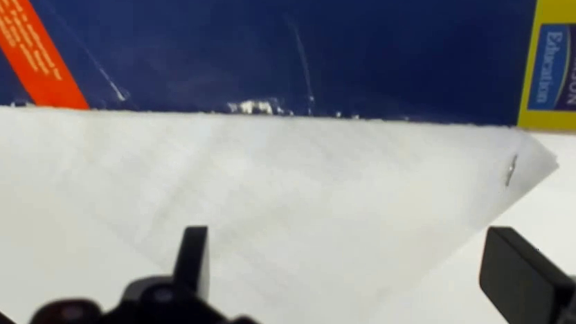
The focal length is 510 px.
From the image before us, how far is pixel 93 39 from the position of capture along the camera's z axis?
0.20 metres

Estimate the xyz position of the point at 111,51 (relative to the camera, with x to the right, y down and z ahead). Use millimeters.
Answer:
(-69, -43, 196)

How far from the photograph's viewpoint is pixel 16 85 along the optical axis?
8.33 inches

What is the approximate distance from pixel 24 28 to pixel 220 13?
0.275 ft

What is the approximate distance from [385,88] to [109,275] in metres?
0.20

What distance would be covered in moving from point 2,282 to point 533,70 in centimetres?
32.8

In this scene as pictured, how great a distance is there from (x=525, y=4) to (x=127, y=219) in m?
0.20

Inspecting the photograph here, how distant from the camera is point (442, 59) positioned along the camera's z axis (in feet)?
0.56

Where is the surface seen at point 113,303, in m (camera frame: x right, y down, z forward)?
(-0.108, 0.087, 0.302)

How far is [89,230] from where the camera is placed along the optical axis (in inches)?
11.00

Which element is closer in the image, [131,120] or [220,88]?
[220,88]

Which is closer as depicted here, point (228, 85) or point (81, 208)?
point (228, 85)

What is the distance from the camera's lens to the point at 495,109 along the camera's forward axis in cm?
17.2

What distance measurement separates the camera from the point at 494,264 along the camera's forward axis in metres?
0.15

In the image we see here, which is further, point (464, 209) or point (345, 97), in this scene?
point (464, 209)

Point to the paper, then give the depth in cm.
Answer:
(300, 187), 22.4 cm

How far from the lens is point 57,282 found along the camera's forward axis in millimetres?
309

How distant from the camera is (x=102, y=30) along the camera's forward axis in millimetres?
193
